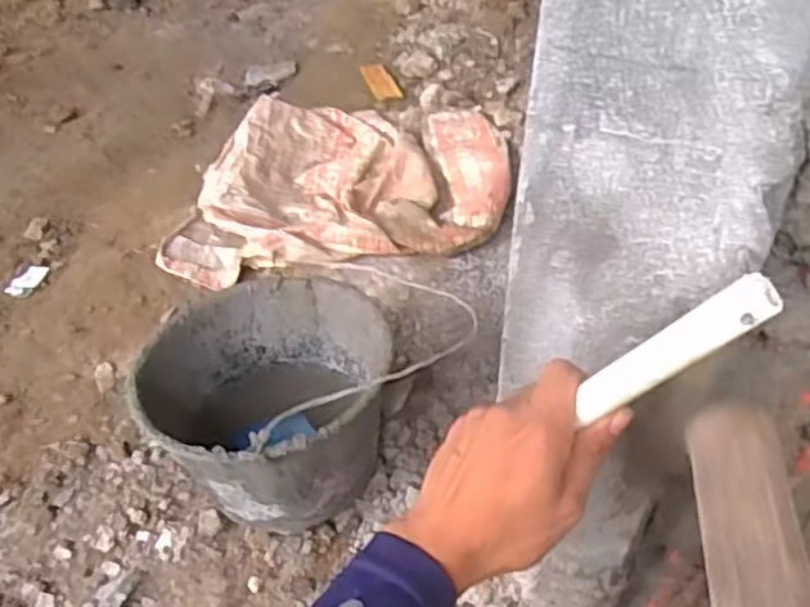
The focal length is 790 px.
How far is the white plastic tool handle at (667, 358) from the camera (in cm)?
38.0
